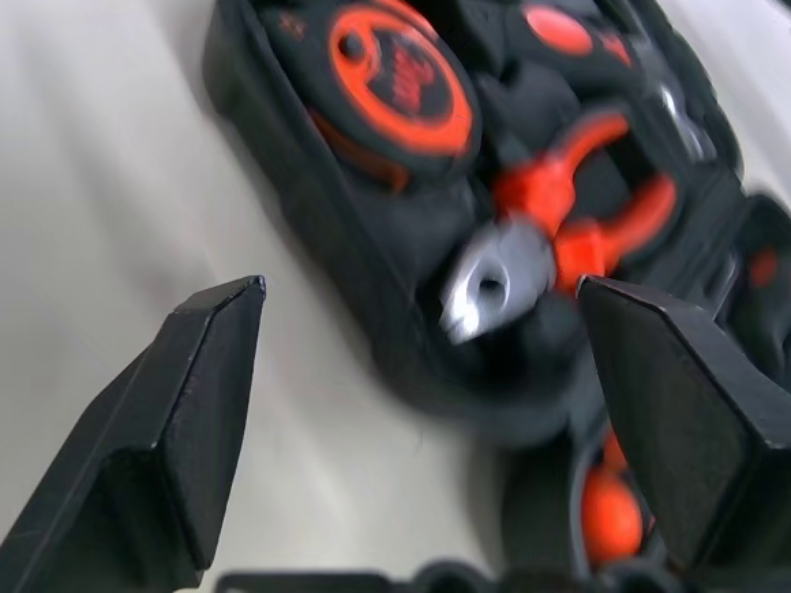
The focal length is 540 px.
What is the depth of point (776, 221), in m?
0.227
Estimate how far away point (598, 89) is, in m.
0.204
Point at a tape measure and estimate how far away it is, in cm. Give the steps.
Pixel: (386, 94)
Edge pixels: (337, 4), (436, 180)
Size in pixels = √((436 − 337)² + (180 − 4)²) = 202 px
True size ≈ 5.5 cm
Distance = focal length × true size / size in pixels = 540 × 5.5 / 202 = 14.7 cm
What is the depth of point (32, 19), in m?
0.132
